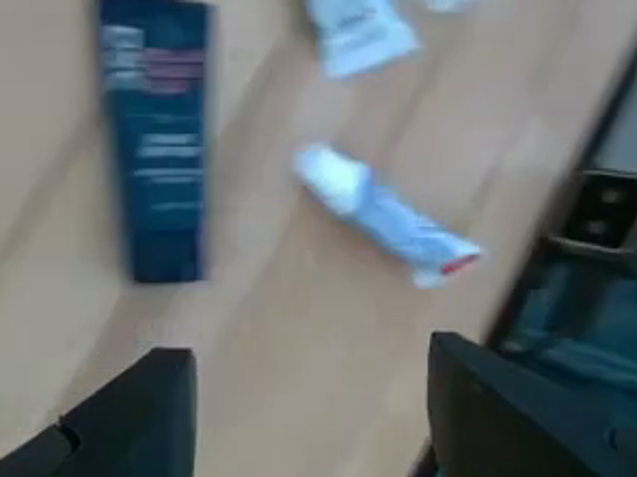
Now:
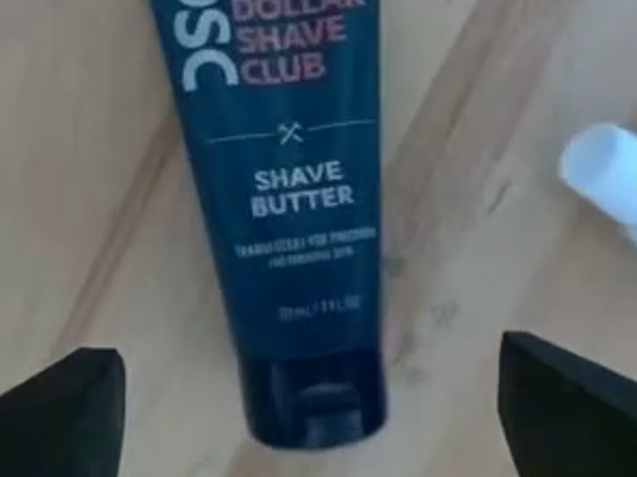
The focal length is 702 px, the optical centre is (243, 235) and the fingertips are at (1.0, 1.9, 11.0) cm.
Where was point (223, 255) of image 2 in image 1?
[125, 174]
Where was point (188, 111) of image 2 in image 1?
[115, 99]
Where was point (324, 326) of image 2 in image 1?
[176, 216]
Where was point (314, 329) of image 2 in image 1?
[170, 216]
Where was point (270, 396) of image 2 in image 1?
[144, 250]
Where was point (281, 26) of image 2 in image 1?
[167, 66]
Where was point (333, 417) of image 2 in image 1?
[177, 264]
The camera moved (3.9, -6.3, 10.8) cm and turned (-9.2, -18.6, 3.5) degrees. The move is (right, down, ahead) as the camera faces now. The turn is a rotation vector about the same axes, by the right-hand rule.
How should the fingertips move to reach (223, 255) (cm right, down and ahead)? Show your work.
In image 1: (125, 174)
Lens distortion: small
With the camera's turn undone = (125, 174) rotated by (9.2, 18.6, -3.5) degrees = (348, 58)
Parallax in y = 58 - 255 = -197 px
Pixels from centre = 58 - 235 = -177 px
Depth = (focal length * move down - pixels from centre * move ahead) / parallax = (702 * (-6.3) - (-177) * 10.8) / (-197) = (-4422.6 - (-1911.6)) / (-197) = -2511 / (-197) = 12.7 cm
Right of the camera = (x - centre x) * depth / focal length = (223 - 243) * 12.7 / 702 = -0.4 cm
Down from the camera = (y - centre y) * depth / focal length = (255 - 235) * 12.7 / 702 = 0.4 cm
Offset = (right, down, depth) - fingertips = (-0.4, 0.4, 12.7) - (1.0, 1.9, 11.0) = (-1.4, -1.5, 1.7) cm
Between the fingers? no
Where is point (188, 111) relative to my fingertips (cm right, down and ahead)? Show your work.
In image 1: (115, 99)
Lens distortion: small
With the camera's turn undone = (115, 99) rotated by (9.2, 18.6, -3.5) degrees = (333, -21)
Parallax in x = 333 - 188 = 145 px
Pixels from centre = 333 - 243 = 90 px
Depth = (focal length * move right - pixels from centre * move ahead) / parallax = (702 * 3.9 - 90 * 10.8) / 145 = (2737.8 - 972) / 145 = 1765.8 / 145 = 12.2 cm
Right of the camera = (x - centre x) * depth / focal length = (188 - 243) * 12.2 / 702 = -1.0 cm
Down from the camera = (y - centre y) * depth / focal length = (111 - 235) * 12.2 / 702 = -2.2 cm
Offset = (right, down, depth) - fingertips = (-1.0, -2.2, 12.2) - (1.0, 1.9, 11.0) = (-2.0, -4.1, 1.2) cm
Between the fingers? no
